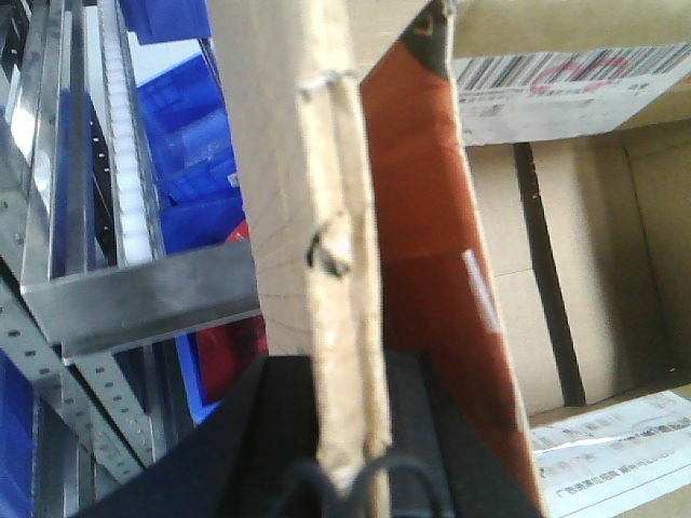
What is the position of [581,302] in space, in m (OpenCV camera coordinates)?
(0.137, 0.038, 0.298)

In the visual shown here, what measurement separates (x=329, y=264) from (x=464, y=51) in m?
0.14

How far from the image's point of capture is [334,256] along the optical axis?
76 mm

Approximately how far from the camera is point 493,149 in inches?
11.81

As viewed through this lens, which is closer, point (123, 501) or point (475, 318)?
point (123, 501)

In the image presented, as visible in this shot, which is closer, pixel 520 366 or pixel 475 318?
pixel 475 318

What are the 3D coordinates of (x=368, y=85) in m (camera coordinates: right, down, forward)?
(0.010, -0.042, 0.149)

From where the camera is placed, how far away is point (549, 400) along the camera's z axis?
291 mm

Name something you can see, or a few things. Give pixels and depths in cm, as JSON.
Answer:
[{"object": "red-brown packet", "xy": [421, 217], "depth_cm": 13.3}, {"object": "barcode label", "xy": [563, 85], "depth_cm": 23.3}, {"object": "open brown box", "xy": [296, 163], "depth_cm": 8.6}]

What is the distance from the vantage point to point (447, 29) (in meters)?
0.12

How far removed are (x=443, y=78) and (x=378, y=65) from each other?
22 mm

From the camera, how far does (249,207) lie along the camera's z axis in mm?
170

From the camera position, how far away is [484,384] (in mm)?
117

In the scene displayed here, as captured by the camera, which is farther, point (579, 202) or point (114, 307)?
point (114, 307)

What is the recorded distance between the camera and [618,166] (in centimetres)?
31.9

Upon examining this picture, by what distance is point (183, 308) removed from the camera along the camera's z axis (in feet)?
1.52

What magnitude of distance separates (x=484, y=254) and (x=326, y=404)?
0.196 feet
